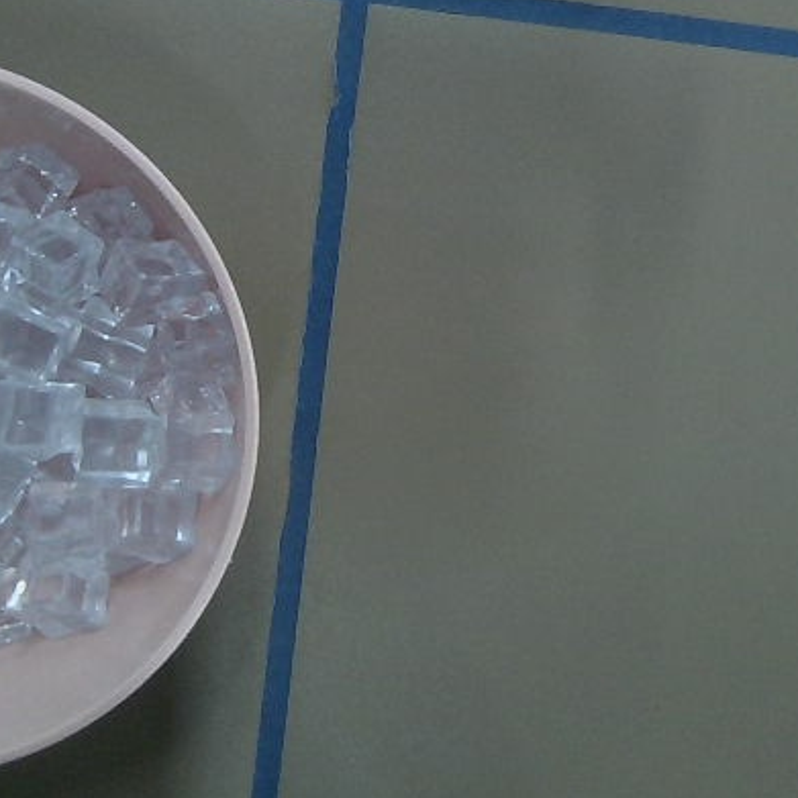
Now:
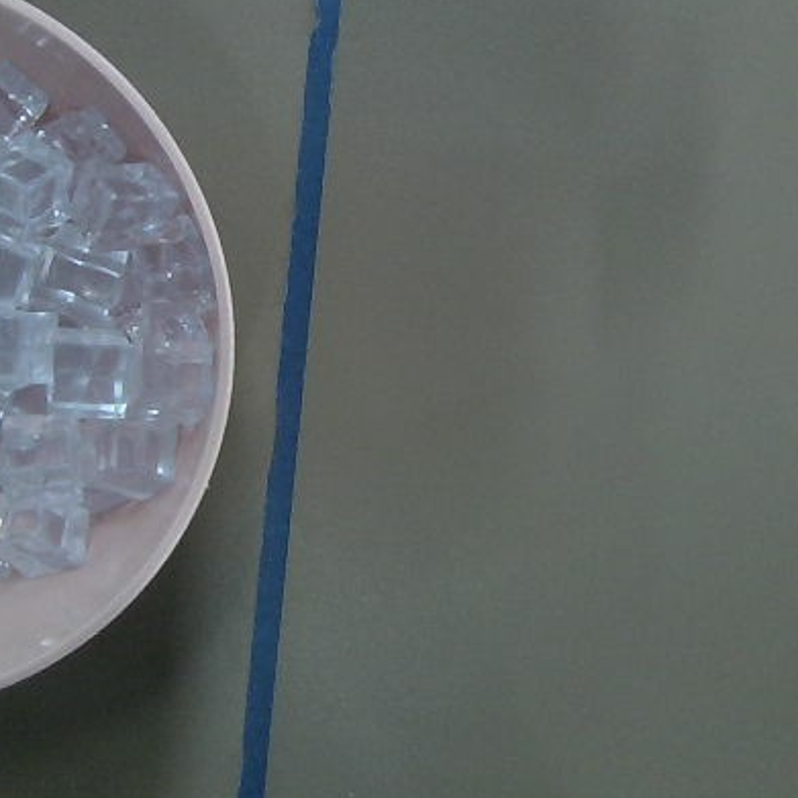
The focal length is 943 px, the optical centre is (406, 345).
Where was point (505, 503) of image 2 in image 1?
[511, 564]
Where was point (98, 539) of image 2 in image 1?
[118, 601]
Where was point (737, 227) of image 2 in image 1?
[737, 300]
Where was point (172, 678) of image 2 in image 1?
[184, 733]
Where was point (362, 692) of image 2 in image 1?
[369, 749]
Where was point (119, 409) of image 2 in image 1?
[142, 477]
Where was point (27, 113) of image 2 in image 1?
[59, 190]
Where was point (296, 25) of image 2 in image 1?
[316, 103]
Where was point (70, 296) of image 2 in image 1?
[96, 367]
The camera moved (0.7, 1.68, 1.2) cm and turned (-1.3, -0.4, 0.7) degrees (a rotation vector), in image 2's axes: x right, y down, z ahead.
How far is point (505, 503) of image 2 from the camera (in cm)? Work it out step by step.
Match in image 1: (511, 564)
Lens distortion: small
With the camera's turn undone = (511, 564) rotated by (1.3, 0.4, -0.7) degrees = (520, 540)
Disparity in y = 540 − 503 = 37 px
Pixels from centre = 540 − 345 = 195 px
Depth = (focal length × move down − pixels from centre × move ahead) ÷ disparity = (943 × 1.68 − 195 × 1.2) ÷ 37 = (1584.24 − 234) ÷ 37 = 1350.24 ÷ 37 = 36.5 cm
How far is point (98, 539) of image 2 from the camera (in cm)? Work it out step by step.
Match in image 1: (118, 601)
Lens distortion: small
With the camera's turn undone = (118, 601) rotated by (1.3, 0.4, -0.7) degrees = (130, 581)
Disparity in y = 581 − 539 = 42 px
Pixels from centre = 581 − 345 = 236 px
Depth = (focal length × move down − pixels from centre × move ahead) ÷ disparity = (943 × 1.68 − 236 × 1.2) ÷ 42 = (1584.24 − 283.2) ÷ 42 = 1301.04 ÷ 42 = 31.0 cm
